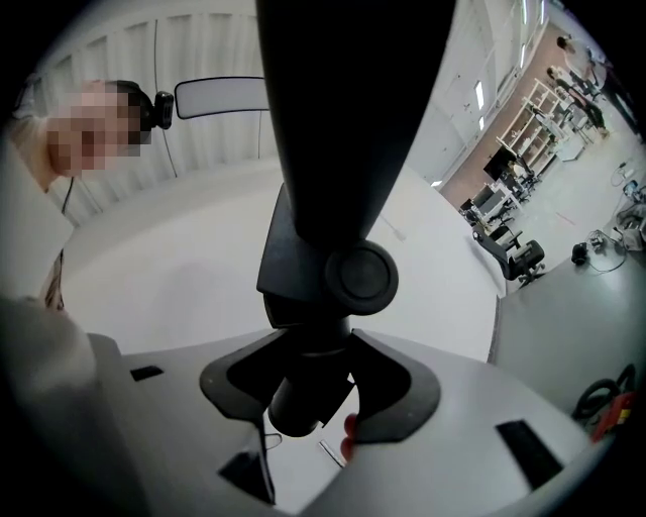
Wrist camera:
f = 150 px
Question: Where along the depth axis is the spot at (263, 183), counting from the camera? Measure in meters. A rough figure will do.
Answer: It's about 1.03 m away.

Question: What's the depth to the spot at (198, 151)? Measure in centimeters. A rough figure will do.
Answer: Roughly 85 cm from the viewpoint.

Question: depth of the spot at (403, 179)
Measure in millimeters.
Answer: It's about 1916 mm away.

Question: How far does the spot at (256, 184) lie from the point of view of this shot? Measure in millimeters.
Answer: The spot at (256, 184) sits about 1003 mm away.

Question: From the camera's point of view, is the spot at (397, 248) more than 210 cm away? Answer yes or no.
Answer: No

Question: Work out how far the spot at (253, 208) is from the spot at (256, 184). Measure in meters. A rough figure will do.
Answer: 0.27 m

